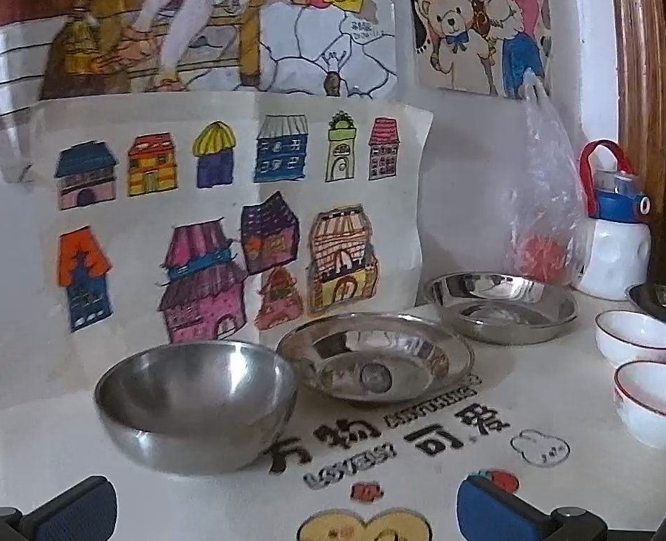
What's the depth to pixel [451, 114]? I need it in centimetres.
About 56.2 centimetres
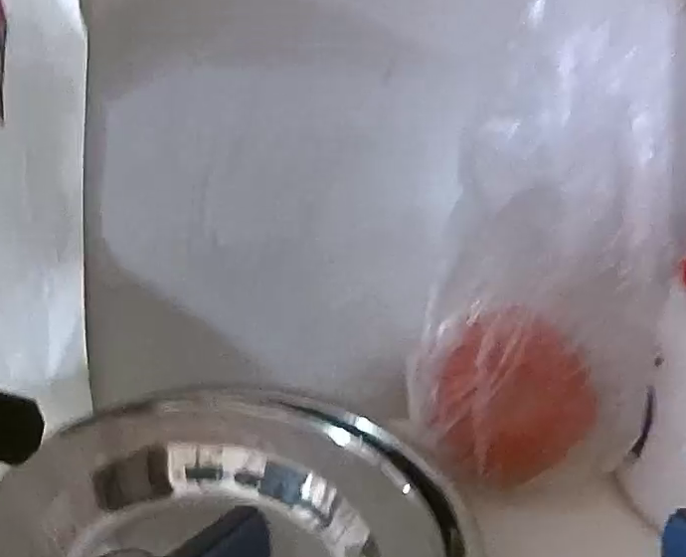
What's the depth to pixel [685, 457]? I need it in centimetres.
About 24.4 centimetres
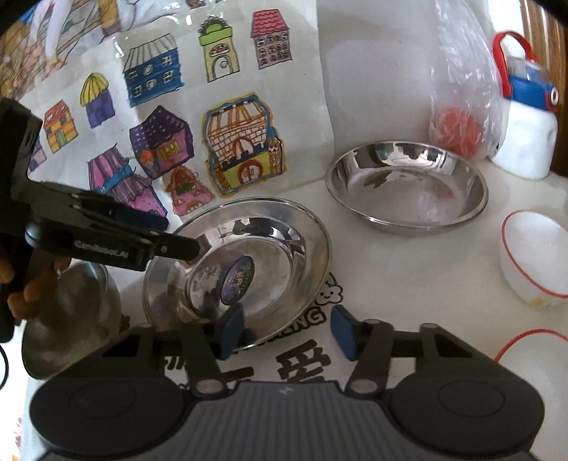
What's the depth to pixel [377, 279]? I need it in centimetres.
About 19.1 centimetres
